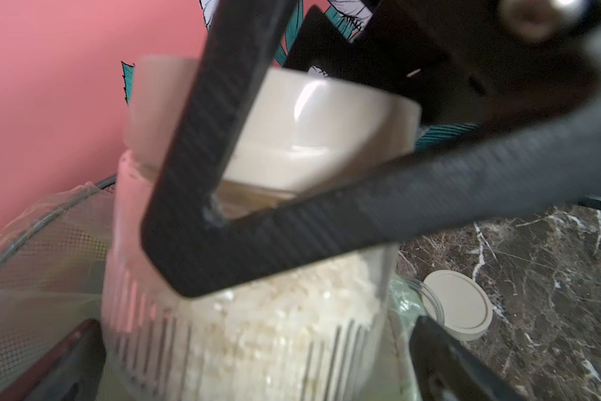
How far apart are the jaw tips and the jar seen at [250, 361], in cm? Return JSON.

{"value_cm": 3.2}

